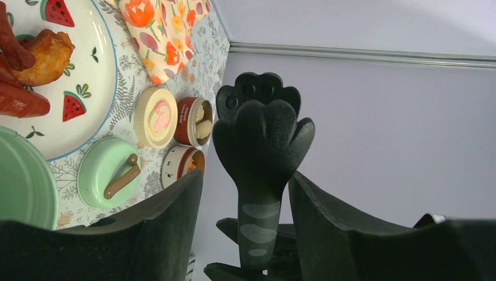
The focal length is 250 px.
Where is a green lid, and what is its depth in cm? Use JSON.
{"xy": [104, 166], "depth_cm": 34.9}
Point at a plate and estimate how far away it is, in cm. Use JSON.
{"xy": [79, 95], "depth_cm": 31.2}
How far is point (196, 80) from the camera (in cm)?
64.5
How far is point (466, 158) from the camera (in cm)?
73.6
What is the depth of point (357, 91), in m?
0.82
